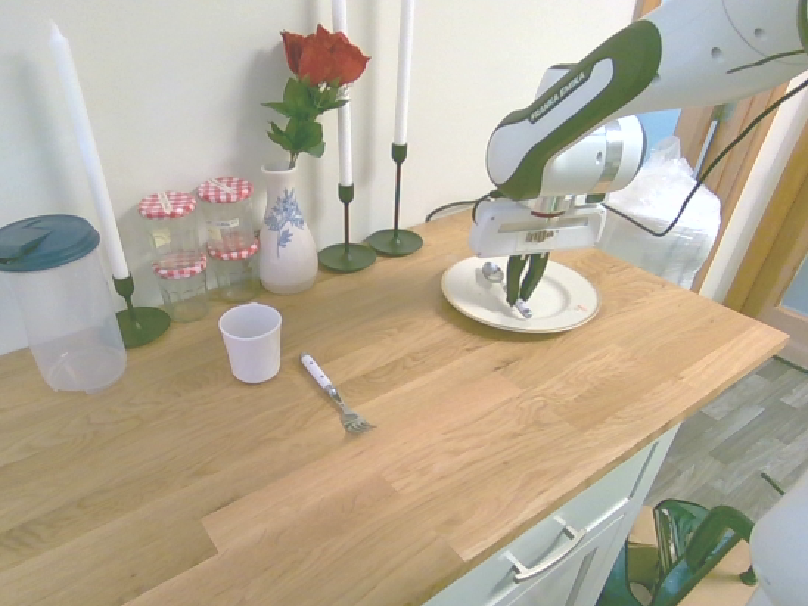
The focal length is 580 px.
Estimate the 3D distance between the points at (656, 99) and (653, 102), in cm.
0.4
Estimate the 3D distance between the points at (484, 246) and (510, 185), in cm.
17.4
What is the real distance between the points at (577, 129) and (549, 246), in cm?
31.1
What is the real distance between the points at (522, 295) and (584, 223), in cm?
13.9
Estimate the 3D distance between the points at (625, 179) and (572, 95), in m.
0.166
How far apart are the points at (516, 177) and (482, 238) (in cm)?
17.5
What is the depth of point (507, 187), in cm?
65.9
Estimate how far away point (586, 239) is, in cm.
84.9
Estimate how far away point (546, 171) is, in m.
0.631
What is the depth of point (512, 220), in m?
0.804
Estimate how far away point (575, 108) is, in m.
0.544
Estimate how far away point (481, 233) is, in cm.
80.8
